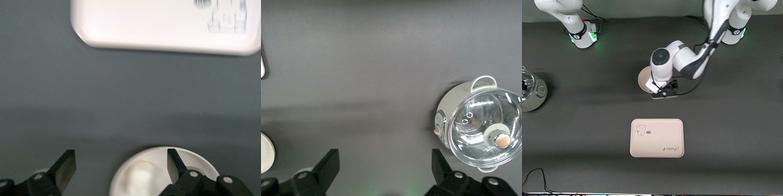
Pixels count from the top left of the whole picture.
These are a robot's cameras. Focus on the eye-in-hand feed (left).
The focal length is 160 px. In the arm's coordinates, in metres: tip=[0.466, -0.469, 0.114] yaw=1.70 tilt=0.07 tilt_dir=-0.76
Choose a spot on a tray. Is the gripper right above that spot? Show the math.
Tray: at (163, 25)
Where the gripper would land: (129, 125)
Offset right in the picture: about 0.058 m
Offset up in the picture: about 0.169 m
Picture right, in the arm's axes = (cos(yaw), sin(yaw)) = (cos(1.70), sin(1.70)) = (-0.129, 0.992)
Picture up, in the arm's axes = (-sin(yaw), cos(yaw)) = (-0.992, -0.129)
Move = offset right * picture right + offset up * picture up = 0.058 * (-0.129, 0.992) + 0.169 * (-0.992, -0.129) = (-0.175, 0.036) m
Target = tip + move = (0.466, -0.469) + (-0.175, 0.036) = (0.291, -0.433) m
Length of the move = sqrt((-0.175)^2 + 0.036^2) = 0.179 m
Lined up (within 0.02 m)? 0.179 >= 0.02, so no
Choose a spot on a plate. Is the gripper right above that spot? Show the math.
Plate: at (200, 165)
Where the gripper would land: (129, 125)
Offset right in the picture: about 0.124 m
Offset up in the picture: about -0.070 m
Picture right, in the arm's axes = (cos(yaw), sin(yaw)) = (cos(1.70), sin(1.70)) = (-0.129, 0.992)
Picture up, in the arm's axes = (-sin(yaw), cos(yaw)) = (-0.992, -0.129)
Move = offset right * picture right + offset up * picture up = 0.124 * (-0.129, 0.992) + (-0.070) * (-0.992, -0.129) = (0.053, 0.132) m
Target = tip + move = (0.466, -0.469) + (0.053, 0.132) = (0.519, -0.337) m
Length of the move = sqrt(0.053^2 + 0.132^2) = 0.142 m
Lined up (within 0.02 m)? 0.142 >= 0.02, so no
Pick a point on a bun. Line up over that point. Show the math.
Bun: at (141, 177)
Where the gripper would land: (129, 125)
Offset right in the picture: about 0.021 m
Offset up in the picture: about -0.096 m
Picture right, in the arm's axes = (cos(yaw), sin(yaw)) = (cos(1.70), sin(1.70)) = (-0.129, 0.992)
Picture up, in the arm's axes = (-sin(yaw), cos(yaw)) = (-0.992, -0.129)
Move = offset right * picture right + offset up * picture up = 0.021 * (-0.129, 0.992) + (-0.096) * (-0.992, -0.129) = (0.093, 0.033) m
Target = tip + move = (0.466, -0.469) + (0.093, 0.033) = (0.559, -0.436) m
Length of the move = sqrt(0.093^2 + 0.033^2) = 0.099 m
Already lined up (within 0.02 m)? 0.099 >= 0.02, so no
